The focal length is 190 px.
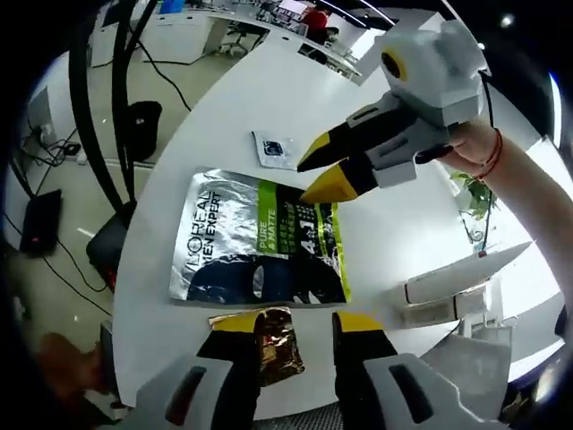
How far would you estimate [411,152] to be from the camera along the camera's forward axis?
0.104m

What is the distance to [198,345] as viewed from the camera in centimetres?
9.9

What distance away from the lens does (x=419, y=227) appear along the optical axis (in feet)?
1.089

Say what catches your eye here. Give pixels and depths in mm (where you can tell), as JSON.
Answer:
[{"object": "small gold foil sachet", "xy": [269, 345], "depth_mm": 122}, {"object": "white round table", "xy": [224, 107], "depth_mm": 210}, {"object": "dark label", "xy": [276, 150], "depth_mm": 214}, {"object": "small plant", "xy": [474, 193]}, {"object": "dark bag", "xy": [140, 125]}]

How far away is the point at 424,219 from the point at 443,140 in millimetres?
353

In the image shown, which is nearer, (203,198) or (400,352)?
(203,198)

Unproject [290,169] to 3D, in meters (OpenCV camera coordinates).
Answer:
(-0.006, -0.066, 0.213)

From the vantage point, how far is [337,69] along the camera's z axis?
7.978 ft

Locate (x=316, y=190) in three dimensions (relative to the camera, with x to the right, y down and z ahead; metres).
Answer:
(0.017, -0.030, 0.152)

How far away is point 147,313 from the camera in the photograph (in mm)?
90

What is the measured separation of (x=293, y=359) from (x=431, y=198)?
24.15 inches

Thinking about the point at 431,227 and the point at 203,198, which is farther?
the point at 431,227

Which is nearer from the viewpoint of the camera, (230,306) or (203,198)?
(230,306)

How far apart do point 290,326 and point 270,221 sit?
9.2cm

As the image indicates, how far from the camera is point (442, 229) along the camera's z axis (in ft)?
1.427

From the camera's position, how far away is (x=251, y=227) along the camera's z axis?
0.514ft

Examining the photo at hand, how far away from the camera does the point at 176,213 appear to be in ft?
0.430

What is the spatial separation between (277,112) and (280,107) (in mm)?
22
